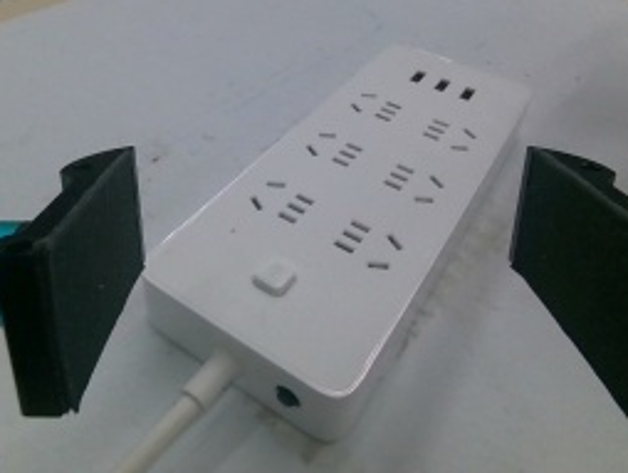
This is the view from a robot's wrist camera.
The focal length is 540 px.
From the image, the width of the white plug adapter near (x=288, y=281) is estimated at 87 millimeters.
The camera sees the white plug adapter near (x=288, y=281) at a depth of 183 millimeters.
